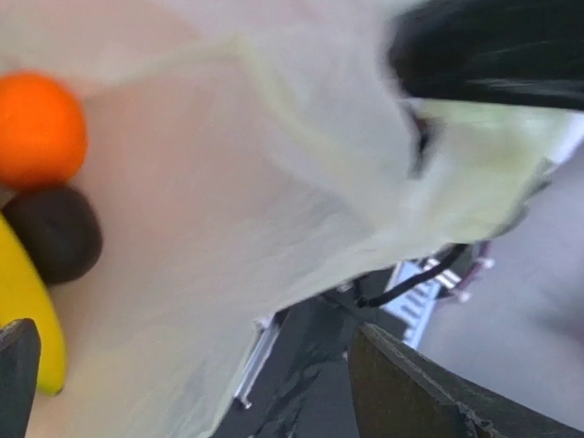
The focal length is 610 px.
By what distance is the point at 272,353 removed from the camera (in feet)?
1.473

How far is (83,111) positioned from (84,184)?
47mm

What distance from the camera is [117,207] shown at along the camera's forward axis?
1.243 feet

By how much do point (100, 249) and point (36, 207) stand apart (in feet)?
0.154

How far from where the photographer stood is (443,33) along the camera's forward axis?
10.3 centimetres

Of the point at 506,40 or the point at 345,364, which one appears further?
the point at 345,364

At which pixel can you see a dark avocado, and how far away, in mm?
(57, 233), 350 mm

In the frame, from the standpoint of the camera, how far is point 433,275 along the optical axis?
0.538m

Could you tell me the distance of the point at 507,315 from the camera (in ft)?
1.855

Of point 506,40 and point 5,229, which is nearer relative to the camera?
point 506,40

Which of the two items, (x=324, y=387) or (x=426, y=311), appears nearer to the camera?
(x=324, y=387)

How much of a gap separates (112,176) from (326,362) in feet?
0.691

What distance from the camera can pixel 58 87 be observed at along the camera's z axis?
0.371 metres

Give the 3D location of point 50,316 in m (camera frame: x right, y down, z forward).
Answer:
(-0.138, 0.055, 0.331)

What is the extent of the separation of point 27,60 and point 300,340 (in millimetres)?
272

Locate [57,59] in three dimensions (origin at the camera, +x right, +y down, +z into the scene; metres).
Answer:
(-0.145, -0.099, 0.368)

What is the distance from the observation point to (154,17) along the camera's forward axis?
1.093ft

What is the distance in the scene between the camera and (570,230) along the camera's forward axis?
634 mm
